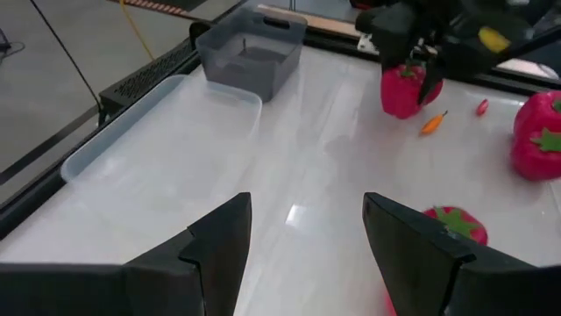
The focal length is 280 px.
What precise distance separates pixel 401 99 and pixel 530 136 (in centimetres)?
17.3

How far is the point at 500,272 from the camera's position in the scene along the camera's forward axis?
48mm

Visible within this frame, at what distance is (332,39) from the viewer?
2.043ft

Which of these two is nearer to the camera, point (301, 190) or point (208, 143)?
point (301, 190)

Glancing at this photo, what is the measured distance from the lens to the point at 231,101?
477 mm

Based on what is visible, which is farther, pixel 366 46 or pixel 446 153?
pixel 366 46

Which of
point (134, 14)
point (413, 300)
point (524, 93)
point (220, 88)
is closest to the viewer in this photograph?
point (413, 300)

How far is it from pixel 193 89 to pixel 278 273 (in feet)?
1.15

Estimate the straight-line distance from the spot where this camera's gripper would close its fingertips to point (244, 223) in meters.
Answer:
0.03

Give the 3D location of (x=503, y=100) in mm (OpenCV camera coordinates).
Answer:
(416, -115, 529)

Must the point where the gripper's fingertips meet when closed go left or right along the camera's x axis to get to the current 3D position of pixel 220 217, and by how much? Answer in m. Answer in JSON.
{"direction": "left", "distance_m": 0.029}

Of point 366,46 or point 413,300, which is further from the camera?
point 366,46

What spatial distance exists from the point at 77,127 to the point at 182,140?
1601 mm

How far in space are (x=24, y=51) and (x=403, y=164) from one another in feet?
9.38

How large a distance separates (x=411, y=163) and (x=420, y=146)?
44mm

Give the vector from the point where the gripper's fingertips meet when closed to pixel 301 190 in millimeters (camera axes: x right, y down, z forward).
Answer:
(13, 17, 252)

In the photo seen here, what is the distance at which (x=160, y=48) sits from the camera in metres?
2.30

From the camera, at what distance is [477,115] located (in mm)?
492

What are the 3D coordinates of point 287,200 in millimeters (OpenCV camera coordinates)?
(6, 48, 350)

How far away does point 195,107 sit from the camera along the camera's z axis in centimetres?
46.0

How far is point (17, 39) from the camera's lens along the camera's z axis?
2.24 m

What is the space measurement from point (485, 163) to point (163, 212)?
0.45 metres

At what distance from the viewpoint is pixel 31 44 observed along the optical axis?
220.1 cm

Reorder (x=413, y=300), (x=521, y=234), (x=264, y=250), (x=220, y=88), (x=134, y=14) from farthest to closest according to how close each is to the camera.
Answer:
(x=134, y=14)
(x=220, y=88)
(x=521, y=234)
(x=264, y=250)
(x=413, y=300)

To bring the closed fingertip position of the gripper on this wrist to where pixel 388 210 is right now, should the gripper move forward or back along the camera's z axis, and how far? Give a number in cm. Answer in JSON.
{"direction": "back", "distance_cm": 2.1}

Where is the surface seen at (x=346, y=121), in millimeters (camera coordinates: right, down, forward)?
(103, -64, 458)

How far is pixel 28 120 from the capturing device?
1.63 meters
